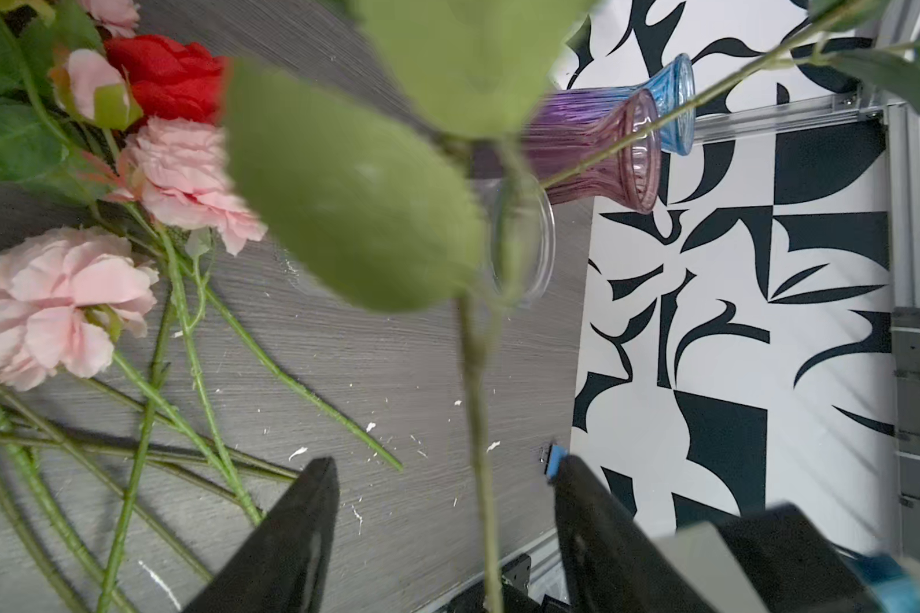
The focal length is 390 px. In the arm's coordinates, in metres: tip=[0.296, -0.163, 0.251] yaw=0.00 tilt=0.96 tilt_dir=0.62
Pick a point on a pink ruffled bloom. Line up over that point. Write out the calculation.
Pink ruffled bloom: pixel (25, 328)
Going straight down, the gripper lands at: (156, 355)
Offset right in the image ≈ -0.059 m
Offset up in the image ≈ 0.025 m
Image right, in the arm's axes = (cos(yaw), sin(yaw)) = (cos(0.00), sin(0.00)) = (1.000, 0.000)
Image up, in the arm's axes = (-sin(yaw), cos(yaw)) = (0.000, 1.000)
Move = offset right × image right + offset up × image up = -0.059 × (1.000, 0.000) + 0.025 × (0.000, 1.000) = (-0.059, 0.025) m
Goal = tip + move = (0.296, -0.163) + (-0.059, 0.025) = (0.237, -0.138) m
Length of the move = √((-0.059)² + 0.025²) = 0.064 m
Lined up to begin with (within 0.02 m)? 0.064 ≥ 0.02, so no
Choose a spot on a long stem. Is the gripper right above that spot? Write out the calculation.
Long stem: pixel (179, 302)
Going straight down, the gripper lands at: (156, 355)
Offset right in the image ≈ 0.004 m
Offset up in the image ≈ 0.032 m
Image right, in the arm's axes = (cos(yaw), sin(yaw)) = (cos(0.00), sin(0.00)) = (1.000, 0.000)
Image up, in the arm's axes = (-sin(yaw), cos(yaw)) = (0.000, 1.000)
Move = offset right × image right + offset up × image up = 0.004 × (1.000, 0.000) + 0.032 × (0.000, 1.000) = (0.004, 0.032) m
Goal = tip + move = (0.296, -0.163) + (0.004, 0.032) = (0.300, -0.131) m
Length of the move = √(0.004² + 0.032²) = 0.032 m
Lined up (within 0.02 m)? 0.032 ≥ 0.02, so no
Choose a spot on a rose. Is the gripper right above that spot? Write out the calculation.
Rose: pixel (175, 76)
Going straight down, the gripper lands at: (156, 355)
Offset right in the image ≈ -0.009 m, ignoring height (the point only appears right of the landing spot because of the viewpoint)
Offset up in the image ≈ 0.146 m
Image right, in the arm's axes = (cos(yaw), sin(yaw)) = (cos(0.00), sin(0.00)) = (1.000, 0.000)
Image up, in the arm's axes = (-sin(yaw), cos(yaw)) = (0.000, 1.000)
Move = offset right × image right + offset up × image up = -0.009 × (1.000, 0.000) + 0.146 × (0.000, 1.000) = (-0.009, 0.146) m
Goal = tip + move = (0.296, -0.163) + (-0.009, 0.146) = (0.287, -0.017) m
Length of the move = √((-0.009)² + 0.146²) = 0.146 m
Lined up (within 0.02 m)? 0.146 ≥ 0.02, so no
